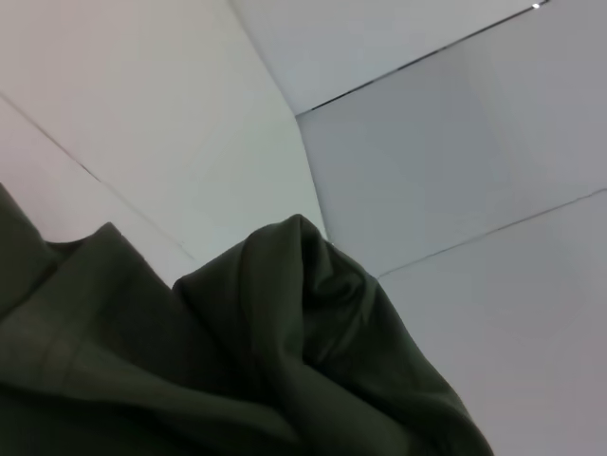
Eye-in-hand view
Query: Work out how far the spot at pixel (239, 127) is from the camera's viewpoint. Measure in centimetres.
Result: 68.5 cm.
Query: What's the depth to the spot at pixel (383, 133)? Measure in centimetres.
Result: 97.8 cm.
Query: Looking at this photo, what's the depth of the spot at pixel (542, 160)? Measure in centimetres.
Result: 84.3 cm.
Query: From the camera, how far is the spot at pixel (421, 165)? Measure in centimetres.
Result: 92.3 cm.
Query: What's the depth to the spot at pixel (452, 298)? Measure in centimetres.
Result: 80.6 cm.
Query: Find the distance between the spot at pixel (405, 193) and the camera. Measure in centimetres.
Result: 91.3 cm.
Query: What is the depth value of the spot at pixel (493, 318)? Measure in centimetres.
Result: 77.2 cm.
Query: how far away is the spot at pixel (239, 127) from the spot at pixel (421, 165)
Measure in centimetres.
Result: 35.8 cm.
